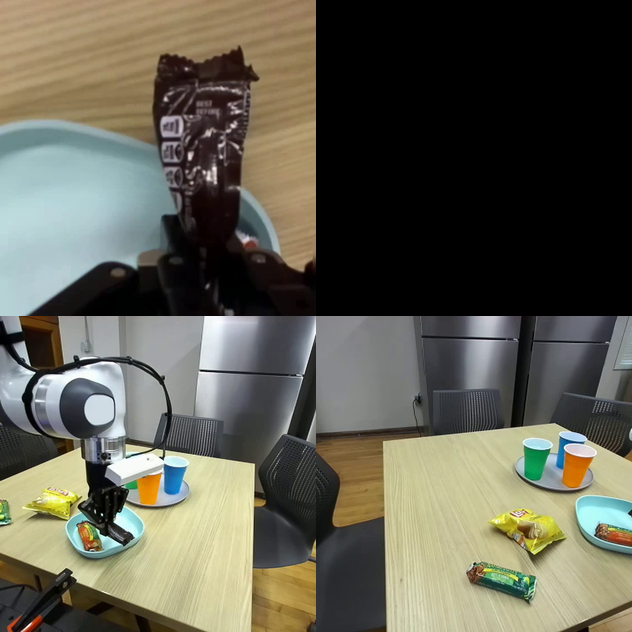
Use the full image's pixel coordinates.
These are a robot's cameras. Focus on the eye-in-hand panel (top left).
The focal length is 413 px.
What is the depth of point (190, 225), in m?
0.14
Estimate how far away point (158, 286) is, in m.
0.12
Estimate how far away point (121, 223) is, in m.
0.23
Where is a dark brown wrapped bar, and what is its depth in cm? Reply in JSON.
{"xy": [206, 153], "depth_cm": 14.1}
